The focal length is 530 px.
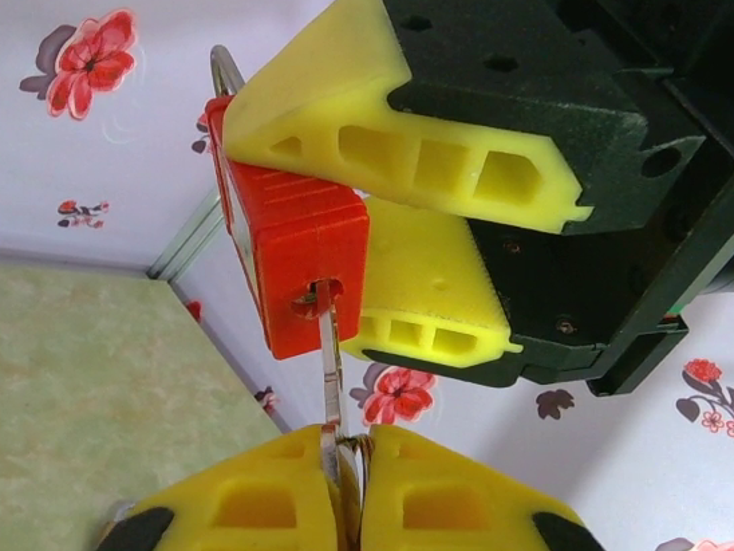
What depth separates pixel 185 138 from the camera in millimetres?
633

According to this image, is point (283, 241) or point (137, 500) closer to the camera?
point (283, 241)

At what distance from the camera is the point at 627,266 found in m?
0.11

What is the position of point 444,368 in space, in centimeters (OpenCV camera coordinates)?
(1.9, 2.3, 13.4)

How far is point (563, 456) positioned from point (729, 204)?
584 mm

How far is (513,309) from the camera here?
0.12 meters

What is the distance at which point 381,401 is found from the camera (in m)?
0.67

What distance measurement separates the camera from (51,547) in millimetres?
344

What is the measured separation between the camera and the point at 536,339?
11.8 cm

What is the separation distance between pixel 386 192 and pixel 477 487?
5.0 cm

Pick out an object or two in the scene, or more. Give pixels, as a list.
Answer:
- thin metal key [328, 386]

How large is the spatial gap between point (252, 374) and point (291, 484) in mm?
687

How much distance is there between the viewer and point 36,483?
1.213ft

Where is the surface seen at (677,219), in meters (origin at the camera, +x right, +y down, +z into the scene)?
(0.054, -0.010, 0.093)

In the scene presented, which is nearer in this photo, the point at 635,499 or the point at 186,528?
the point at 186,528

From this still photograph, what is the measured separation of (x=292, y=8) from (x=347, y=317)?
597 mm

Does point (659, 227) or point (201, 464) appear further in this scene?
point (201, 464)

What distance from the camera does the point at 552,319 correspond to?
4.78 inches
